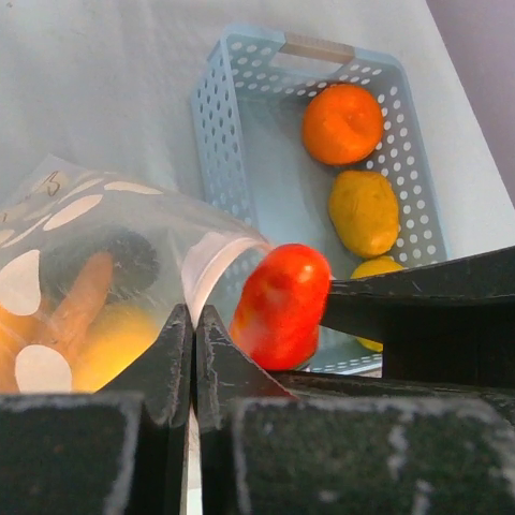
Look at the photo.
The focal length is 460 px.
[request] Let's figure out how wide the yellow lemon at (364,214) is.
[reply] Probably around 63 mm.
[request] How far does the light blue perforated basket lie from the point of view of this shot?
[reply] 449 mm or so.
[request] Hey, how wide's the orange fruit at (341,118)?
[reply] About 79 mm.
